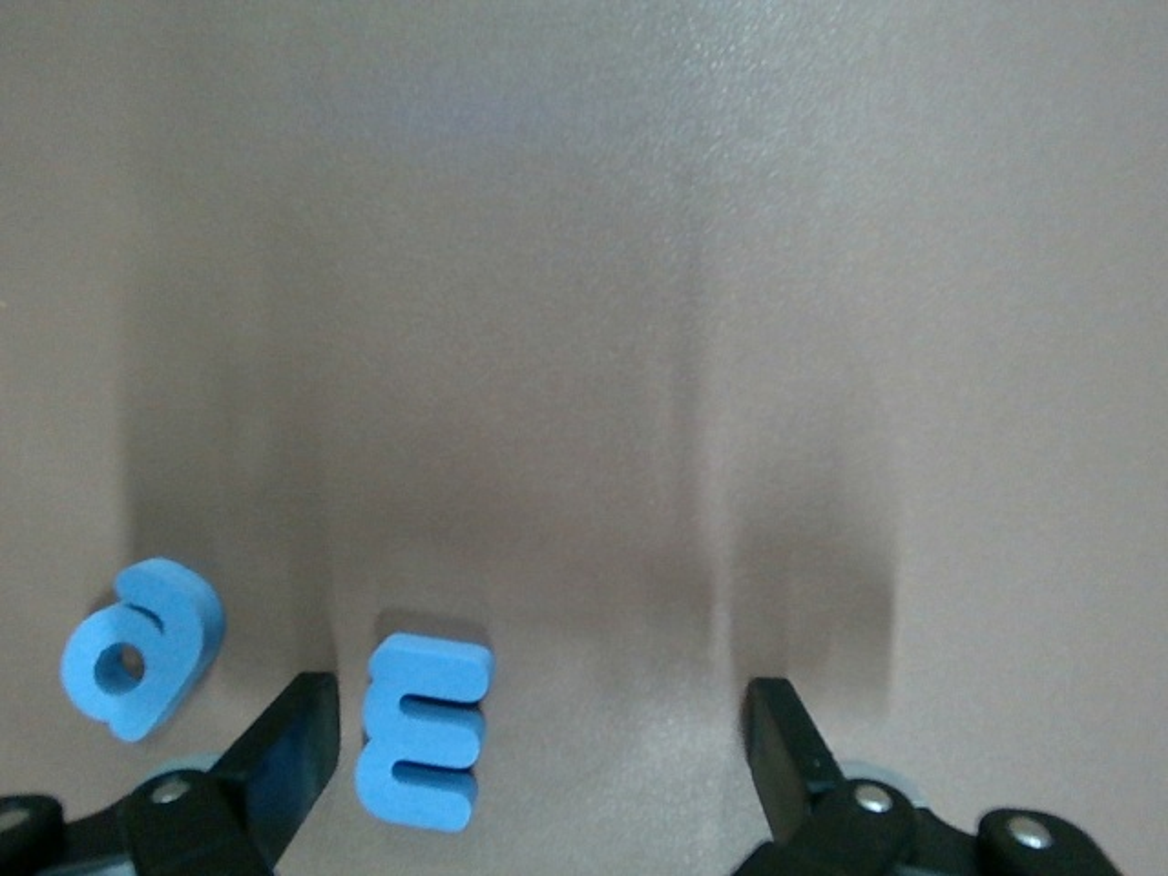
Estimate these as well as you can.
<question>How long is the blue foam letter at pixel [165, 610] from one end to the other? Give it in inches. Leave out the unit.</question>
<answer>1.3</answer>
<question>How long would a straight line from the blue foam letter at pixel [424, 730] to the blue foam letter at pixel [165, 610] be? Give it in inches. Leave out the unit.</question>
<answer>2.2</answer>
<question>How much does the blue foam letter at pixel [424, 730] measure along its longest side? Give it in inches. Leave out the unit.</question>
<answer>1.5</answer>
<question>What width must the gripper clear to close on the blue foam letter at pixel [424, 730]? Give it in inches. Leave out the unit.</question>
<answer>0.9</answer>
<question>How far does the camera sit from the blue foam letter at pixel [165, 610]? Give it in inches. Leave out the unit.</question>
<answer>5.5</answer>
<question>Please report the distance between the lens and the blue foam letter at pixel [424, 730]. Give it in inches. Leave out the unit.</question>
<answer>5.5</answer>
